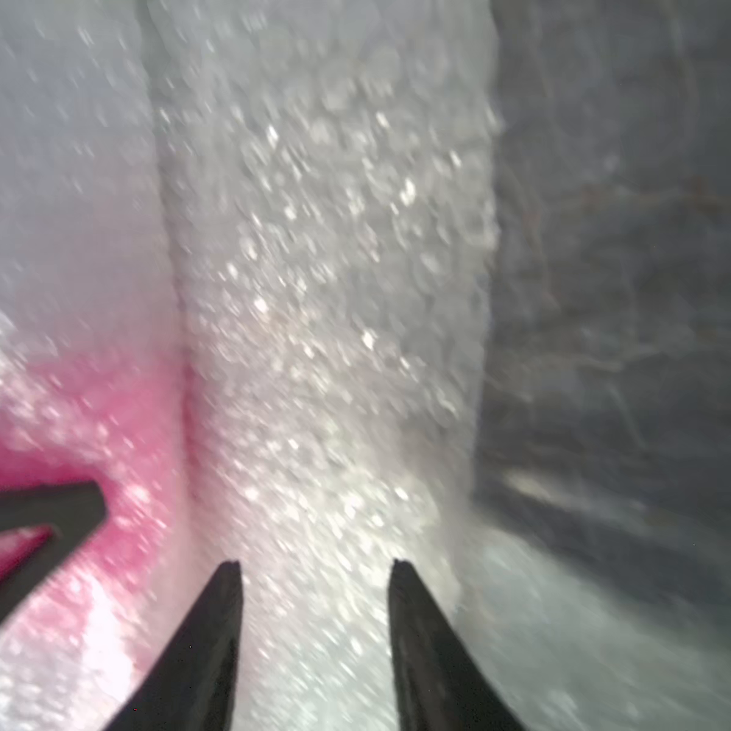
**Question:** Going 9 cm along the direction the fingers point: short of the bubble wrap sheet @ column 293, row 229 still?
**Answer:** No.

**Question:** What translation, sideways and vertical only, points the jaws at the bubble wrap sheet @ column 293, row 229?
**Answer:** Left: 0.6 cm and up: 6.5 cm.

